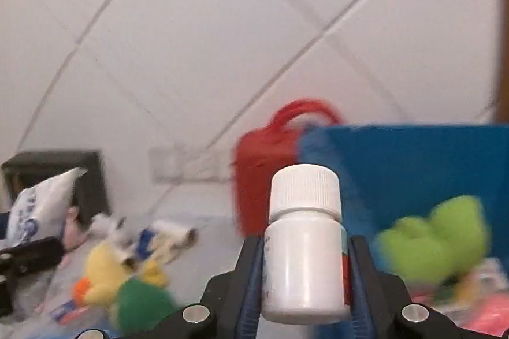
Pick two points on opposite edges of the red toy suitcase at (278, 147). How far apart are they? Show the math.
Physical size ≈ 27.2 cm
Edge pixels: (234, 208), (315, 98)
Size in pixels = sqrt((315 - 234)^2 + (208 - 98)^2) = 137 px
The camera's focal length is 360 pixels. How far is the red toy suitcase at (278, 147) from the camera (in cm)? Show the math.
Distance from the camera = focal length * physical size / size in pixels = 360 * 27.2 / 137 = 71.5 cm
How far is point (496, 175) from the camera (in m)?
0.603
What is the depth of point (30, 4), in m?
0.650
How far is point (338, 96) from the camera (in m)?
0.788
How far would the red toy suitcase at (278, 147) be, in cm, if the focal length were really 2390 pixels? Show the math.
Distance from the camera = focal length * physical size / size in pixels = 2390 * 27.2 / 137 = 474.5 cm
